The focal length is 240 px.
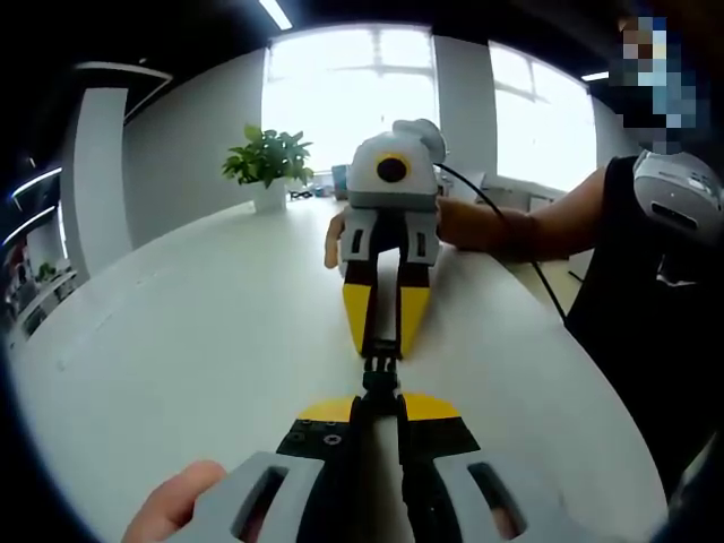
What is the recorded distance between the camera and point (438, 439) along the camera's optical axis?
0.07 meters

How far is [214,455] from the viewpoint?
7.6 cm

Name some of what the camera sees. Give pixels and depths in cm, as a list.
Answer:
- white table (204, 328): 17.8 cm
- potted plant (269, 158): 72.8 cm
- buckle (380, 386): 12.1 cm

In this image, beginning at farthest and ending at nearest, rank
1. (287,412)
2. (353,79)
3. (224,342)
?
1. (353,79)
2. (224,342)
3. (287,412)

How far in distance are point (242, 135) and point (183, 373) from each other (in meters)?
2.60

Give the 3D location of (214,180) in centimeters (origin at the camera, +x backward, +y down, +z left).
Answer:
(-197.5, -110.1, 169.3)

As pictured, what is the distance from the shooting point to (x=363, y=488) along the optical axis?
0.07m

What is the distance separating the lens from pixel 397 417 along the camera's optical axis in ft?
0.33

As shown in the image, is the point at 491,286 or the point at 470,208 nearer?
the point at 491,286

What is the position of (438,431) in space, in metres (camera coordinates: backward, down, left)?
(-0.070, 0.052, -0.023)

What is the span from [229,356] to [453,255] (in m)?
0.30

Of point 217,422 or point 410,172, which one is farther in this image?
point 410,172

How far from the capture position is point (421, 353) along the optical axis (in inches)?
6.03

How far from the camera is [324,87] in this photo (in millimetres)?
1763

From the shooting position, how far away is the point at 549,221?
28.5cm

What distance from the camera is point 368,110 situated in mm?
1886

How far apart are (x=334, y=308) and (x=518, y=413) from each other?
16.6 centimetres

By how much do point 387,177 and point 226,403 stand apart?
0.617 ft
